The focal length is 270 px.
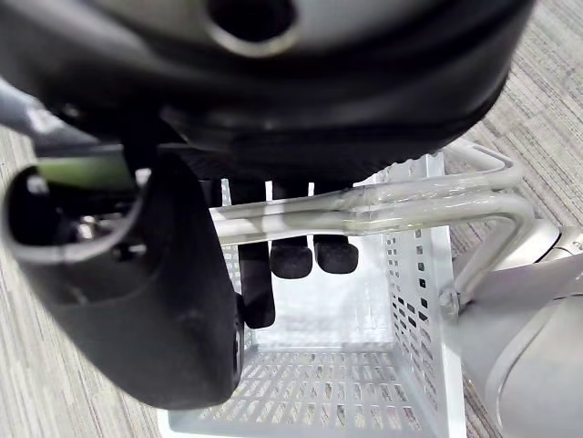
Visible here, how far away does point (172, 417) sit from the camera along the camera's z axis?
9.45 inches

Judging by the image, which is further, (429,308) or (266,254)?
(429,308)

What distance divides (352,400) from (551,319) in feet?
0.637

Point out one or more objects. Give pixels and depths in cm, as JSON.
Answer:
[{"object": "basket", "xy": [429, 309], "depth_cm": 19.2}]

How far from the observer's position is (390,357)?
318mm

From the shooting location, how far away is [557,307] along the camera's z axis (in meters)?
0.124

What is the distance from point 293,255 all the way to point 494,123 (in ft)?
2.137

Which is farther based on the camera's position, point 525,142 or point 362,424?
point 525,142

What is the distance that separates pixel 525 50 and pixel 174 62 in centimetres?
78.7

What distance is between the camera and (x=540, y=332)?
125 millimetres

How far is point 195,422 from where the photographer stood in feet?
0.792

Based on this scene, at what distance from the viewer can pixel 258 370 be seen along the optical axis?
0.315m

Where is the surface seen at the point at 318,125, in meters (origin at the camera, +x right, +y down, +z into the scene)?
(0.004, -0.019, 0.054)

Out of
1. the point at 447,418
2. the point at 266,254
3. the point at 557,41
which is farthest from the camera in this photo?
the point at 557,41

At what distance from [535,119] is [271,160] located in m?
0.712

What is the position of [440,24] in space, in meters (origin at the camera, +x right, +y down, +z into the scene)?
(0.022, -0.031, 0.042)

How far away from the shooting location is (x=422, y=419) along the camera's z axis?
222mm

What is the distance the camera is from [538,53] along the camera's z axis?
55.0 cm
